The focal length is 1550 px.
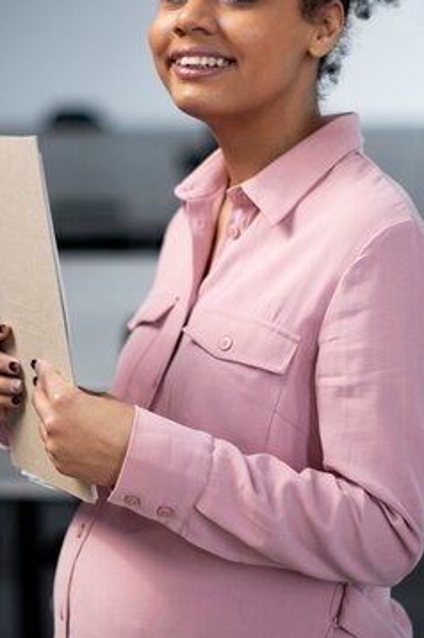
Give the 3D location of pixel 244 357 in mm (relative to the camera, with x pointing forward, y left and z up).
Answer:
(1240, -26, -31)

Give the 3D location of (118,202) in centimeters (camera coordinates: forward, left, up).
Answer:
(901, 54, 68)

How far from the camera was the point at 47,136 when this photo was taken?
9682 millimetres

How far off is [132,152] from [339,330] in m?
8.35

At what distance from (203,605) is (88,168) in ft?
26.1

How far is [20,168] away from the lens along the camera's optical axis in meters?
1.22

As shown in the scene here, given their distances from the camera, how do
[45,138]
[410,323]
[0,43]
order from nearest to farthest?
[410,323] < [45,138] < [0,43]

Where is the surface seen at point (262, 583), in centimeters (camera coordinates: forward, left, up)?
(125, -4, -21)

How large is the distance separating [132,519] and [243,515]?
15 centimetres

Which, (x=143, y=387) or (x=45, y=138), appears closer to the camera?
(x=143, y=387)

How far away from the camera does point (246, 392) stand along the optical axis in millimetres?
1248

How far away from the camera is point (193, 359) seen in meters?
1.29

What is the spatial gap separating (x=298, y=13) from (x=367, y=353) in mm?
289

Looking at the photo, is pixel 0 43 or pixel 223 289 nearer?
pixel 223 289

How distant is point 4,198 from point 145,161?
8.31 metres

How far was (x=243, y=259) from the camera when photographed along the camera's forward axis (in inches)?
51.5

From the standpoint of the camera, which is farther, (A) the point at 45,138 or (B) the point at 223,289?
(A) the point at 45,138

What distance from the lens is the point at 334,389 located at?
1.18m

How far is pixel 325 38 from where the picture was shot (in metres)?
1.28

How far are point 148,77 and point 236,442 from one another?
1075 centimetres

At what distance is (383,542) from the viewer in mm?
1196

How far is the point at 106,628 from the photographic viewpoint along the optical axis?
1.29 meters

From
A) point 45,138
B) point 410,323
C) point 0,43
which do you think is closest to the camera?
point 410,323
